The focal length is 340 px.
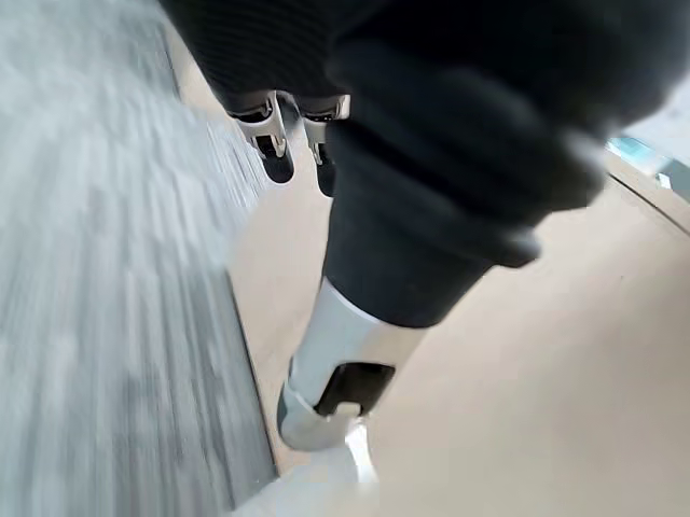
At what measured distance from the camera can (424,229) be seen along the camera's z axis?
6.0 cm

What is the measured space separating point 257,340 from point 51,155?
823 millimetres

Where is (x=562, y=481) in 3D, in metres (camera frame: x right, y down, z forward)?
(0.212, 0.208, 0.341)

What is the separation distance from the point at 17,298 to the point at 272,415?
0.556m

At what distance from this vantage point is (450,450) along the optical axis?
16.96 inches

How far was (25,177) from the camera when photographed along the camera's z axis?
0.869 meters

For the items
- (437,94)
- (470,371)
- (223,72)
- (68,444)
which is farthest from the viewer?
(68,444)

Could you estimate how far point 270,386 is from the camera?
0.755 meters

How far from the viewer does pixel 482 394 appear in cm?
41.1

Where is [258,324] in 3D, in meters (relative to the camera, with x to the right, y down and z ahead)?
(-0.229, 0.117, 0.820)

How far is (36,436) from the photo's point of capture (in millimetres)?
545

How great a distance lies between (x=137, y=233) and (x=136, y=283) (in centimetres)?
19.5

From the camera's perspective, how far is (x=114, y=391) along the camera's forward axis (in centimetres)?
66.1

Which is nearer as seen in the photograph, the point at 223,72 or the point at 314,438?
the point at 223,72

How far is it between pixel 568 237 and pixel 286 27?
1.270ft

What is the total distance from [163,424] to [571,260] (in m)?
0.754

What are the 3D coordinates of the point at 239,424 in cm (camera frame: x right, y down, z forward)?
(-25.6, 33.8, 77.0)

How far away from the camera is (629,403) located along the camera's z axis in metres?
0.314

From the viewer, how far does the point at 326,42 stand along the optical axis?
0.208ft

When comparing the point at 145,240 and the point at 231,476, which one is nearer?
the point at 231,476

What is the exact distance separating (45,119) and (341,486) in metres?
1.423

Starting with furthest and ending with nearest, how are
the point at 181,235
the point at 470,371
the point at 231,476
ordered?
the point at 181,235
the point at 231,476
the point at 470,371

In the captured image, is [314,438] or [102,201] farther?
[102,201]
